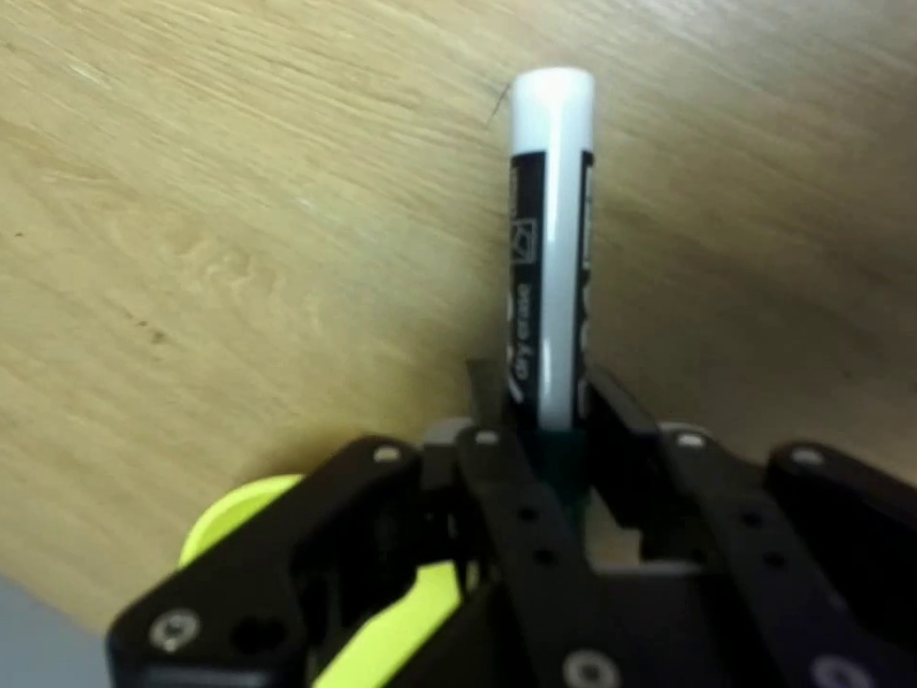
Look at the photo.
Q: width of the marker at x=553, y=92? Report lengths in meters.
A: The width of the marker at x=553, y=92 is 0.016 m.
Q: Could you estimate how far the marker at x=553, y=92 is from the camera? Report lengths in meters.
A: Relative to the camera, the marker at x=553, y=92 sits at a depth of 0.141 m.
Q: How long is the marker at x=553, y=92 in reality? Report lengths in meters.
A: The longest visible dimension of the marker at x=553, y=92 is 0.075 m.
